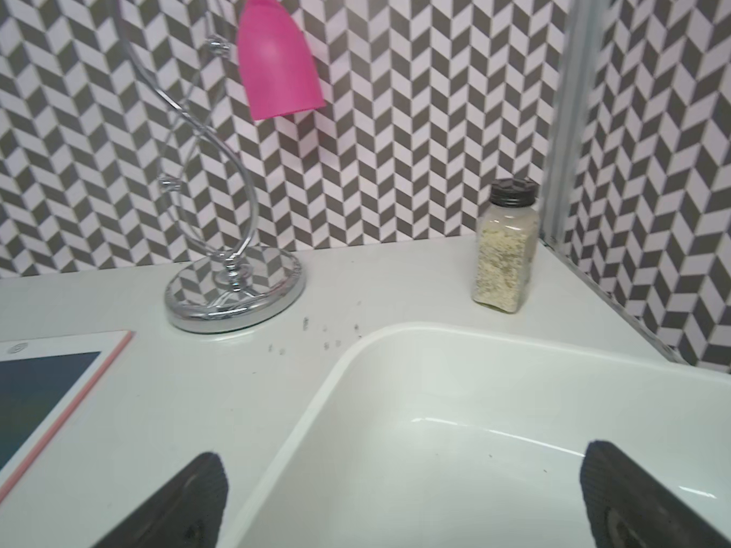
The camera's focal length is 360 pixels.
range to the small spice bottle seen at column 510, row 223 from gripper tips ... 279 millimeters
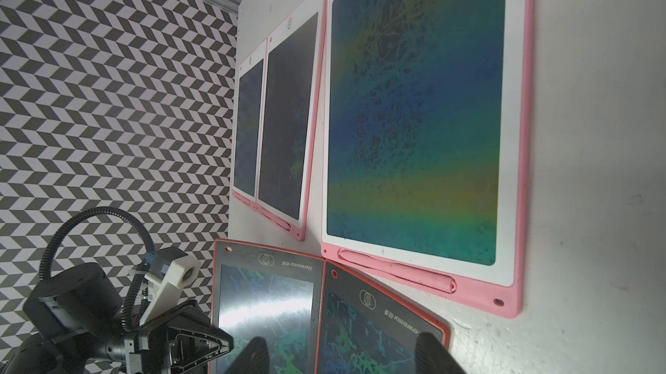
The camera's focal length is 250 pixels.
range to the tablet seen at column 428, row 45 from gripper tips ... 191 millimeters
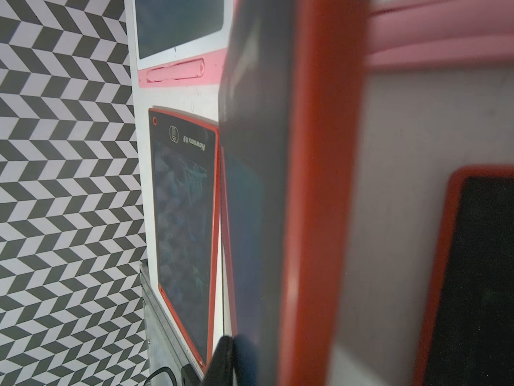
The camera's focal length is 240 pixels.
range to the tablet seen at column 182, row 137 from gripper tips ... 144 millimeters
